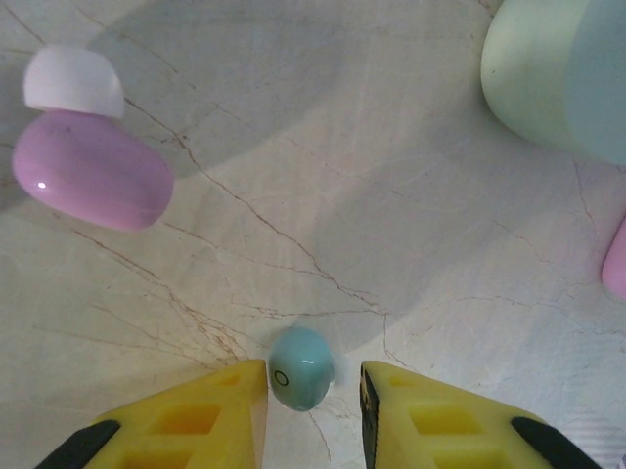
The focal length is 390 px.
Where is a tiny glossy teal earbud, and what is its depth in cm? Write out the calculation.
Position in the image: (300, 357)
Opposite edges: (301, 327), (301, 410)
Size in pixels = 410 − 327 = 83 px
Real size ≈ 2.0 cm
Depth = focal length × real size ÷ size in pixels = 390 × 2.0 ÷ 83 = 9.4 cm
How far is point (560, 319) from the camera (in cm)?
17.7
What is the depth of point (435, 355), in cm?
13.7
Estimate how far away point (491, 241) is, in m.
0.127
